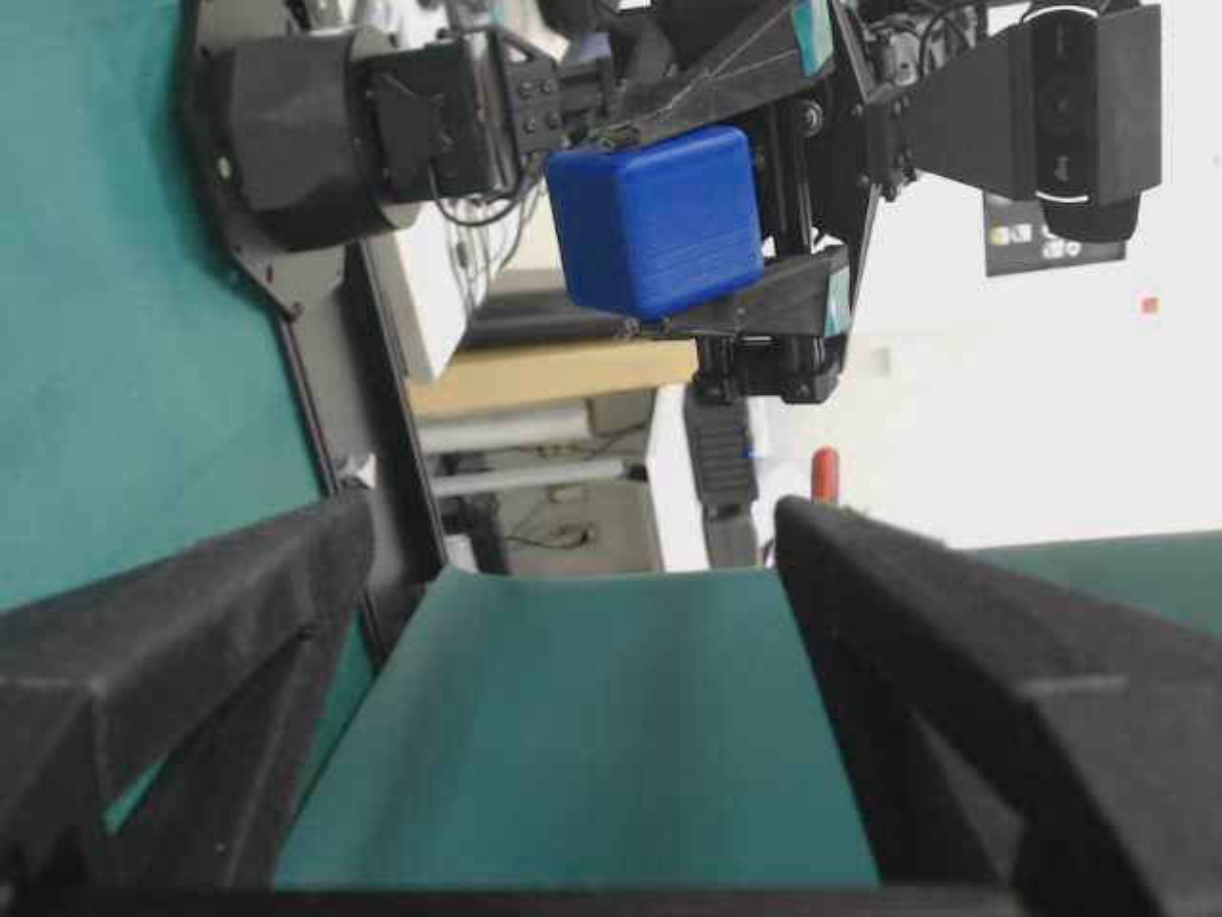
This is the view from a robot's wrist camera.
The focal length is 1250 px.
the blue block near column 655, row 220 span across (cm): 5
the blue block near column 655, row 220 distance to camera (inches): 12
